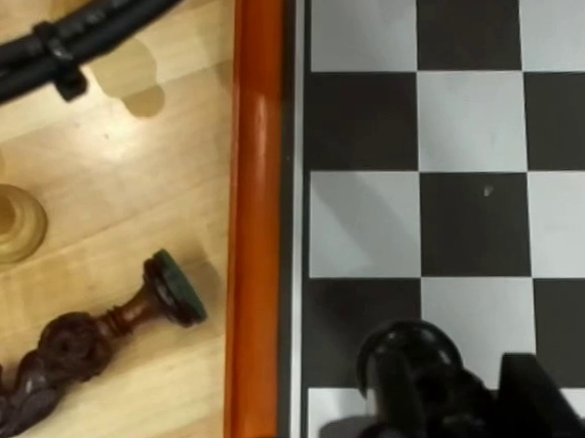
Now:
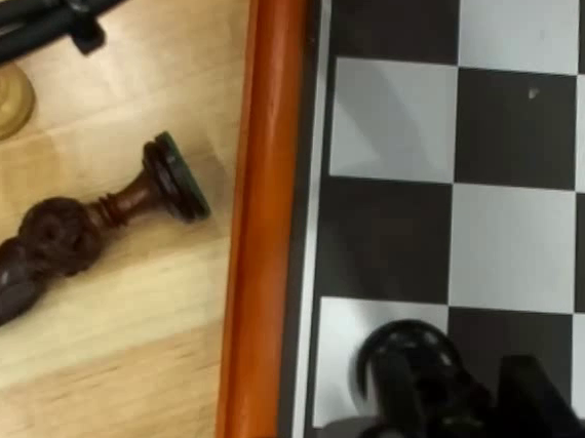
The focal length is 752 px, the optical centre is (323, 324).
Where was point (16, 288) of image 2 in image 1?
[38, 396]
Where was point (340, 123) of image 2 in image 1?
[321, 226]
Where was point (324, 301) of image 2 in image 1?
[311, 390]
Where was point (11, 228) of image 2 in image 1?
[31, 340]
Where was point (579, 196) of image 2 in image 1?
[535, 281]
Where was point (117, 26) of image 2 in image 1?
[117, 152]
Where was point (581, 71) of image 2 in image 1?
[530, 168]
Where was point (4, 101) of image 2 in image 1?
[21, 227]
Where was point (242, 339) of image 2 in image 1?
[240, 429]
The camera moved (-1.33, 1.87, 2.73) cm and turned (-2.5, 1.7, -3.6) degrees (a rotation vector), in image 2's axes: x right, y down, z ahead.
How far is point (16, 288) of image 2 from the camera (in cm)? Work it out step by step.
Same point in image 1: (38, 396)
Lens distortion: small
With the camera's turn undone = (38, 396) rotated by (2.5, -1.7, 3.6) degrees = (10, 345)
Shift in y = 345 - 288 = 57 px
Pixels from centre = 345 - 324 = 21 px
Depth = (focal length · move down - pixels from centre · move ahead) / shift = (752 · 1.87 - 21 · 2.73) / 57 = (1406.24 - 57.33) / 57 = 1348.91 / 57 = 23.7 cm
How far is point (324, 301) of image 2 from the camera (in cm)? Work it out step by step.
Same point in image 1: (311, 390)
Lens distortion: small
With the camera's turn undone = (311, 390) rotated by (2.5, -1.7, 3.6) degrees = (286, 356)
Shift in y = 356 - 301 = 55 px
Pixels from centre = 356 - 324 = 32 px
Depth = (focal length · move down - pixels from centre · move ahead) / shift = (752 · 1.87 - 32 · 2.73) / 55 = (1406.24 - 87.36) / 55 = 1318.88 / 55 = 24.0 cm
